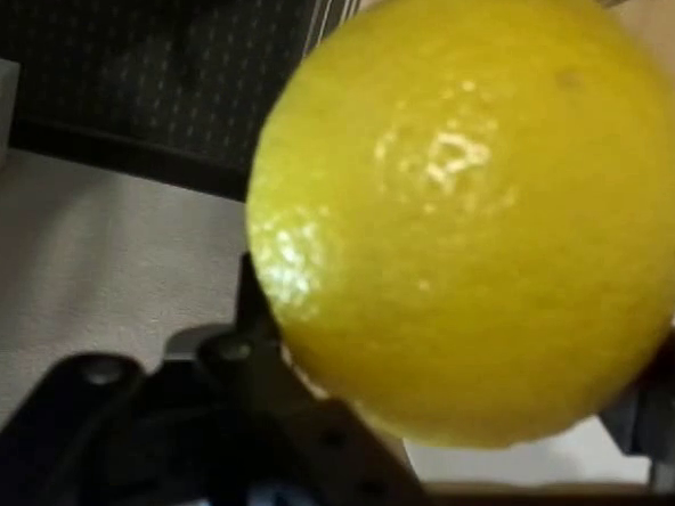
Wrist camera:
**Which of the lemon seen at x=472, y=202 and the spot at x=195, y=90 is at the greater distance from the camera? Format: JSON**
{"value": "spot at x=195, y=90"}

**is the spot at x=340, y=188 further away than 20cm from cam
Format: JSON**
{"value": false}

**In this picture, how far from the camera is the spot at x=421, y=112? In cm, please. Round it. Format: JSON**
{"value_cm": 12}

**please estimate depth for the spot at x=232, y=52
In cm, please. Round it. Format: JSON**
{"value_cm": 108}

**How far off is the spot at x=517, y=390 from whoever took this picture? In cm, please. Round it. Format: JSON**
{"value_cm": 12}

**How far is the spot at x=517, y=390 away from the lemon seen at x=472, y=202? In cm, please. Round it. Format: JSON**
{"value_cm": 3}

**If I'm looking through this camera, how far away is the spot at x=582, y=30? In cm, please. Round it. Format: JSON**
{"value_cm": 12}

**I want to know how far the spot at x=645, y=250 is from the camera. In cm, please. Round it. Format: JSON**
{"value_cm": 12}

